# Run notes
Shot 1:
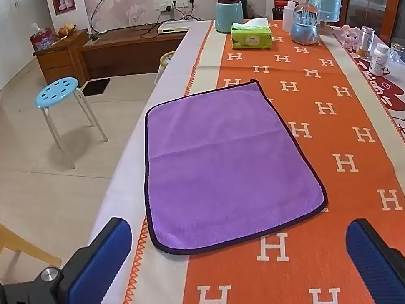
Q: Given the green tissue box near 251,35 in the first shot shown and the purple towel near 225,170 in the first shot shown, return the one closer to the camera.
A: The purple towel
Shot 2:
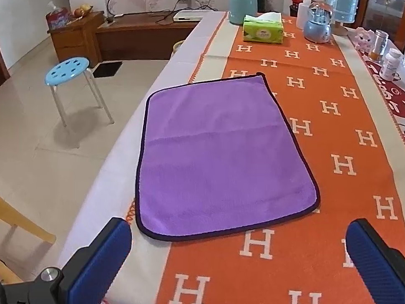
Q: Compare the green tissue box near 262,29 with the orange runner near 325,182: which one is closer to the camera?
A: The orange runner
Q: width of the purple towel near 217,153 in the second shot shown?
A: 0.294 metres
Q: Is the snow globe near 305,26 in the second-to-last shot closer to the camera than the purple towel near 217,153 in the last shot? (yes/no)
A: No
